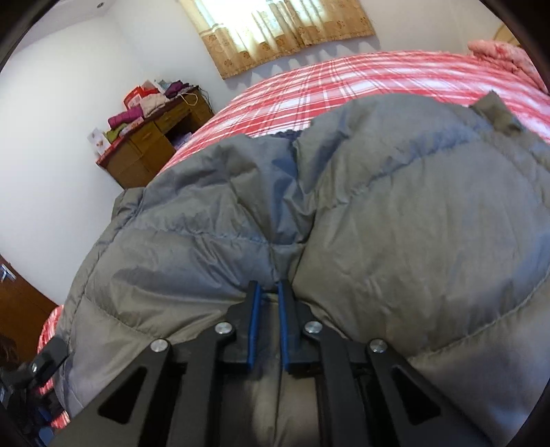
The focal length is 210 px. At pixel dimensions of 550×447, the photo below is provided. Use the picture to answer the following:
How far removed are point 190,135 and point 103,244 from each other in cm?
188.1

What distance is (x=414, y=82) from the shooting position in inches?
10.06

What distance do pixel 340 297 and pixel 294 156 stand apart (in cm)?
10.7

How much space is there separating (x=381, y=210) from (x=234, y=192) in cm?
9.6

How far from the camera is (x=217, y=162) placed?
15.6 cm

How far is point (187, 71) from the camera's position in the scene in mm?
1558

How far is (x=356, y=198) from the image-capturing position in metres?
0.11

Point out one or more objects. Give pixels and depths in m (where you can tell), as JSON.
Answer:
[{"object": "jacket", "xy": [395, 220], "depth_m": 0.088}, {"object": "wooden desk", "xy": [151, 144], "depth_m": 1.265}, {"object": "pink pillow", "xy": [505, 51]}]

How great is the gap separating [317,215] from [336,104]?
0.27 meters

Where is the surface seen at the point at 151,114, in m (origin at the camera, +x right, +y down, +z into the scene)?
(-0.899, -0.919, 1.242)

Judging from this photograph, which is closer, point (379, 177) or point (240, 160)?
point (379, 177)

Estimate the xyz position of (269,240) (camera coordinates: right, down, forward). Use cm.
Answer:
(0.1, 0.3, 12.9)

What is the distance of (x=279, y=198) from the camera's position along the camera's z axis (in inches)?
5.29

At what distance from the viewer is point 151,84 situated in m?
1.45

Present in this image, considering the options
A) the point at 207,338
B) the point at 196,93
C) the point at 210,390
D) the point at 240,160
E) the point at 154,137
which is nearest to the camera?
the point at 210,390

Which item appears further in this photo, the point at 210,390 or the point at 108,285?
the point at 108,285

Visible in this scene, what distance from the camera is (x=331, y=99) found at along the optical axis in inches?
12.29

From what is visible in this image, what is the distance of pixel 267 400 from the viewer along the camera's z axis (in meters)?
0.07
